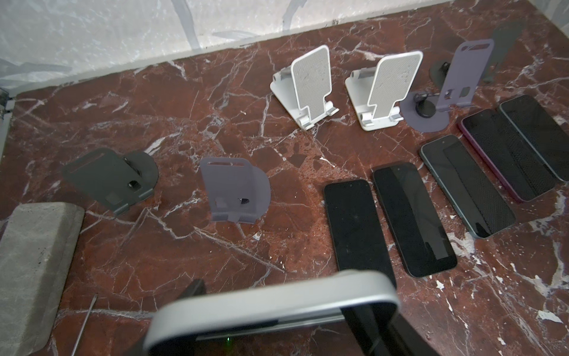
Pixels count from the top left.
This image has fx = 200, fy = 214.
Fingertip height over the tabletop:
18.7 cm.
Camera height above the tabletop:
29.3 cm.
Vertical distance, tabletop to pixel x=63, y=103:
0.0 cm.
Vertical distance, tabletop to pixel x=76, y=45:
3.0 cm.
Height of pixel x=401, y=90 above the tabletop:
5.5 cm.
